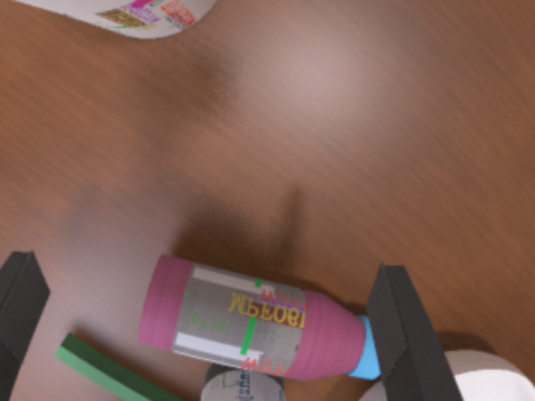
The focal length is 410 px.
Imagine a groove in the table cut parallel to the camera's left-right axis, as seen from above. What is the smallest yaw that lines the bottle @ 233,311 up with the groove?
16 deg
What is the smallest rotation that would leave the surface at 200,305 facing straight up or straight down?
39 deg
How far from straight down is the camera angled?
16 deg
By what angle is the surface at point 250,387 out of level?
90 deg
